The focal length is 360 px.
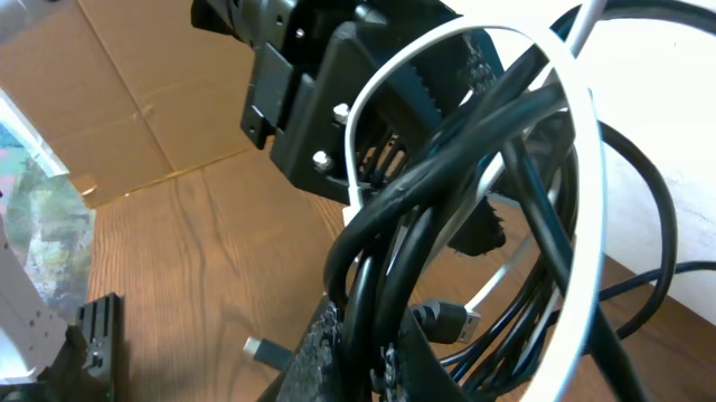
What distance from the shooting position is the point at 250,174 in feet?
2.979

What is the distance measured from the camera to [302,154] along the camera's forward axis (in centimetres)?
13.3

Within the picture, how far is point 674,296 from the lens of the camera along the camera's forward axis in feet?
1.652

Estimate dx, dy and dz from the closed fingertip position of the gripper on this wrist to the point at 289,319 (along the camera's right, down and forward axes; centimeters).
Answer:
(-10.3, 15.6, 47.5)

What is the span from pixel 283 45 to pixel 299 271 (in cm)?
55.3

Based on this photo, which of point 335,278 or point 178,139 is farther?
point 178,139

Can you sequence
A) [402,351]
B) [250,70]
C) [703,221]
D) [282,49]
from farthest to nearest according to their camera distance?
[250,70], [703,221], [282,49], [402,351]

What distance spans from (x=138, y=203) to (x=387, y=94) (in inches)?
37.09

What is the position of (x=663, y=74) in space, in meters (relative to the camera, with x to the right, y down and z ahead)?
(0.352, -0.142, 0.409)

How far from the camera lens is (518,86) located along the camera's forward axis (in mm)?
79

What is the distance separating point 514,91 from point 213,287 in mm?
659

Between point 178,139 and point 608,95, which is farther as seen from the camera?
point 178,139

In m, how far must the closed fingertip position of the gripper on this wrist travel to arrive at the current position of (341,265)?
0.023

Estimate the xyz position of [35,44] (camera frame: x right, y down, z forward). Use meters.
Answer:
(-0.617, -0.300, 0.696)

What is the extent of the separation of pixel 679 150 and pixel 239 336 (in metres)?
0.638

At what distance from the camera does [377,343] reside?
75mm

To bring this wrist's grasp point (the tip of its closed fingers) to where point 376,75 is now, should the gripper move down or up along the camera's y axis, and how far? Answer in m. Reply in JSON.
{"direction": "up", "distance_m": 0.071}

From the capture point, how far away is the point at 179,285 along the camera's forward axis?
66.0 centimetres

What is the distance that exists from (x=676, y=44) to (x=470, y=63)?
0.394 meters

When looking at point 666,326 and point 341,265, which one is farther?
point 666,326

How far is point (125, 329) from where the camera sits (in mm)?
598

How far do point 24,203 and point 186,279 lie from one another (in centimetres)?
51.0

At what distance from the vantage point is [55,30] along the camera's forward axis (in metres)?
0.697

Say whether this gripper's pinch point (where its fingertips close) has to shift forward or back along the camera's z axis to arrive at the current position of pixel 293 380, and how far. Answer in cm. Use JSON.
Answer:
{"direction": "back", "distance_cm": 3.7}

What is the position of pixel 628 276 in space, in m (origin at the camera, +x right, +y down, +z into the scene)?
(0.413, 0.117, 0.542)

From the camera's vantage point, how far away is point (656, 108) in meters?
0.430

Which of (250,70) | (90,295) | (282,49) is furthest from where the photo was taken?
(250,70)
